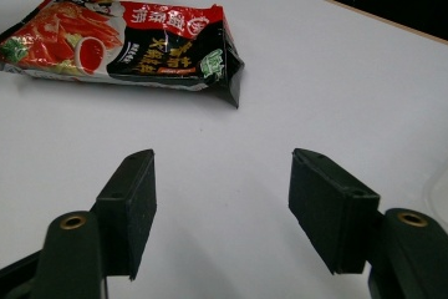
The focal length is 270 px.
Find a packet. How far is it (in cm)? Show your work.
Location: (117, 47)
Edges: (16, 24), (241, 58)
Apparent span = √((241 − 16)² + (58 − 24)²) = 228 px
True span ≈ 21.2 cm
Distance = focal length × true span / apparent span = 270 × 21.2 / 228 = 25.1 cm
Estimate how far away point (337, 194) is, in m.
0.072
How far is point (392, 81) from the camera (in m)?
0.267
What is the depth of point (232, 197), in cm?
16.9
